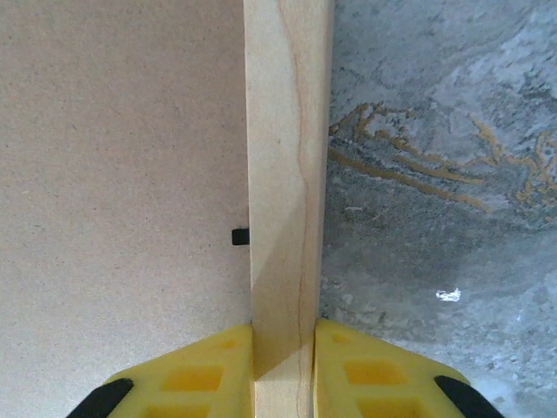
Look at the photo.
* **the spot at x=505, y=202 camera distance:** 8 cm
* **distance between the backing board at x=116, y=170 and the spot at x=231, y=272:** 4 cm
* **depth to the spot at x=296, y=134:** 7 cm
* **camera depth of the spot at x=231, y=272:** 10 cm
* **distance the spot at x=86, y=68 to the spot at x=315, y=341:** 9 cm
